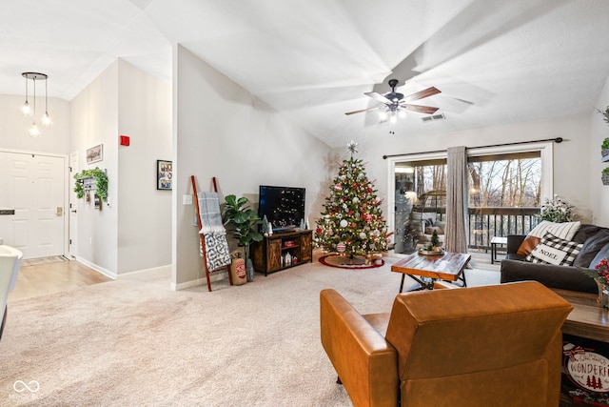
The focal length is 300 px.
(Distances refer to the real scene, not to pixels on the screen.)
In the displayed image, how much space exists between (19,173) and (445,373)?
7.16m

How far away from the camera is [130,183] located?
445 cm

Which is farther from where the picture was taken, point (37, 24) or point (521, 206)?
point (521, 206)

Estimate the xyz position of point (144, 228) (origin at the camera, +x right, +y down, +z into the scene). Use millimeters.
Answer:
(-2502, 386, 4613)

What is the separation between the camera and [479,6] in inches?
100

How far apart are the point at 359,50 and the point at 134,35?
110 inches

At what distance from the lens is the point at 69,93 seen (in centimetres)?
549

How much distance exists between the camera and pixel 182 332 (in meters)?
2.60

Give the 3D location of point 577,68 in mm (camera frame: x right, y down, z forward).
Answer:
(3023, -1499, 3279)

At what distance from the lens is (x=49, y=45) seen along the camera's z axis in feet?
12.5

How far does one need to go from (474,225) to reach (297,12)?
4602 mm

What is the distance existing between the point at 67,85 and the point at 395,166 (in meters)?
6.19

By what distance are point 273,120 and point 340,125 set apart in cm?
132

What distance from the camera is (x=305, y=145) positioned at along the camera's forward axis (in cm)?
610

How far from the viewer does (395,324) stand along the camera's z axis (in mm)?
1119

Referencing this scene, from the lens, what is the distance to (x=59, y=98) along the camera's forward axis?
5.69 meters

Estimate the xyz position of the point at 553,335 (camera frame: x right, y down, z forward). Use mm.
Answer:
(1001, 528, 1189)

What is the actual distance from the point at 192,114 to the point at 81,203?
3212mm

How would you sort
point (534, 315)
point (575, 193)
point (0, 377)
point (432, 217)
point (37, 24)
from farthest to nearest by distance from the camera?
point (432, 217), point (575, 193), point (37, 24), point (0, 377), point (534, 315)

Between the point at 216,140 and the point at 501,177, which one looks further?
the point at 501,177

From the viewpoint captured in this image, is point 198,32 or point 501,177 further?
point 501,177

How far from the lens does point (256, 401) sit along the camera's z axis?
1.71 m

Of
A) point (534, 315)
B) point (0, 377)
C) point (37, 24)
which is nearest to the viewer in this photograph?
point (534, 315)
